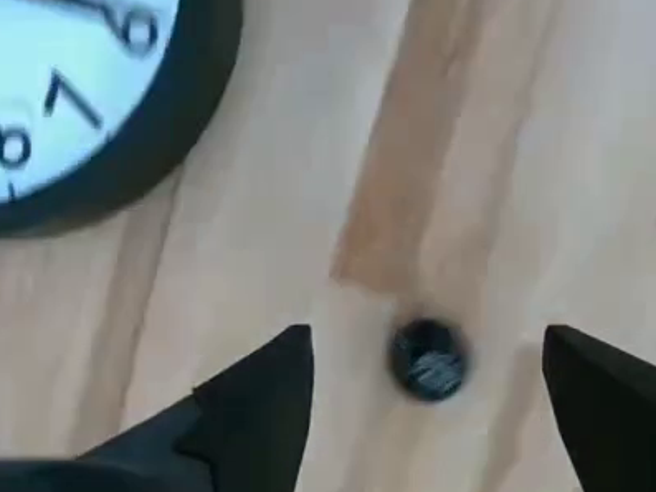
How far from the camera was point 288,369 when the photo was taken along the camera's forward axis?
0.280ft

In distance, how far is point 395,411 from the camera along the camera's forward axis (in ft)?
0.820

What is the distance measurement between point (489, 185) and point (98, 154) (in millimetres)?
162

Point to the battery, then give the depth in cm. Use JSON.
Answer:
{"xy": [428, 357], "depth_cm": 22.5}

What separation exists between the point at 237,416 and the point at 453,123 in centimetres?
20.2

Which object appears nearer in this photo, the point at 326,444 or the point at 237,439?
the point at 237,439

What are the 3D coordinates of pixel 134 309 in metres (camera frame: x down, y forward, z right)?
(0.028, 0.245, -0.084)

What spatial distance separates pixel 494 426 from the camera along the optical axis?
25.0cm

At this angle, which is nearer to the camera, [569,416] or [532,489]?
[569,416]

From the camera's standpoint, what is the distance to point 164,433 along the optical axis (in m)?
0.065

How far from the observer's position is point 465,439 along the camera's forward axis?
0.251m

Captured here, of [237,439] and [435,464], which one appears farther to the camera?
[435,464]

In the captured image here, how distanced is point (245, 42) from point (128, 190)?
0.081 metres

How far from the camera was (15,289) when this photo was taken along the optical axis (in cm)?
24.4

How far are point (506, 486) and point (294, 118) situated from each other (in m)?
0.203

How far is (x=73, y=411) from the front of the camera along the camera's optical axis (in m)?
0.248

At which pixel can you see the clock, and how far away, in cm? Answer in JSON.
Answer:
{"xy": [28, 81], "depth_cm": 22.0}

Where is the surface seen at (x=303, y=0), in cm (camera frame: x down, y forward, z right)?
(-10.6, 23.7, -1.0)

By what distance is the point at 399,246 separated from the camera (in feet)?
0.804
